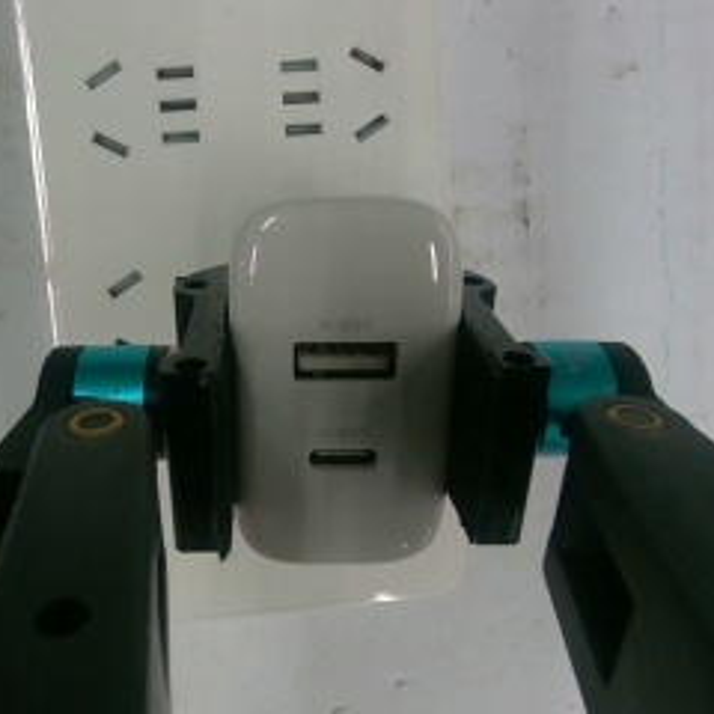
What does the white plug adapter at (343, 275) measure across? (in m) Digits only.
0.029
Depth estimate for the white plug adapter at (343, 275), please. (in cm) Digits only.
8.5
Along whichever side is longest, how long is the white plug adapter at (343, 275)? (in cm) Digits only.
5.1
